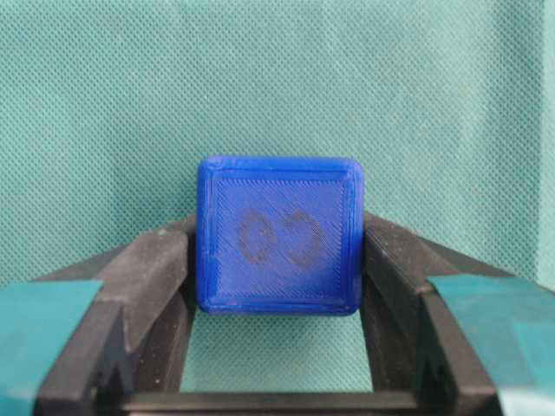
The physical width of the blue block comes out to 40 millimeters.
